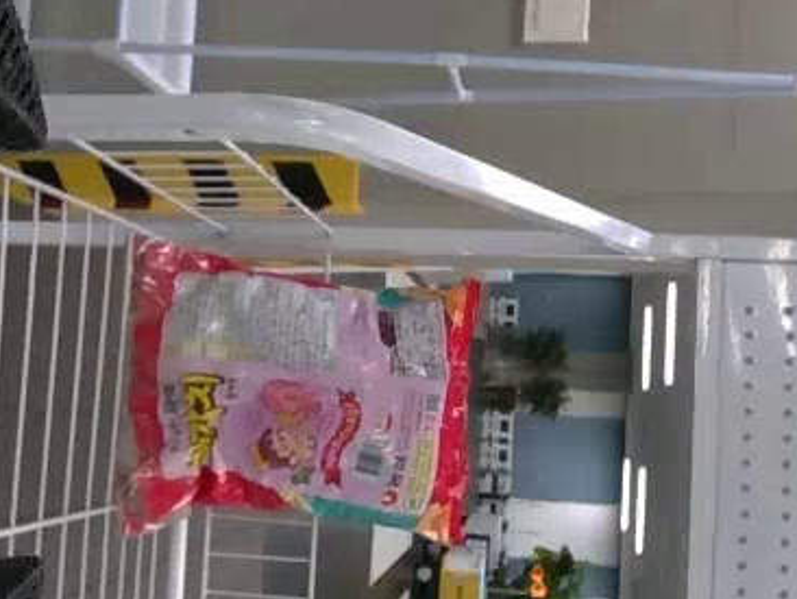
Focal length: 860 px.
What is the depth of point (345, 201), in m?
1.657
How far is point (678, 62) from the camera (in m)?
1.551
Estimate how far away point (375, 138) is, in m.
0.356
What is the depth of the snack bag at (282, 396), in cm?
52.4
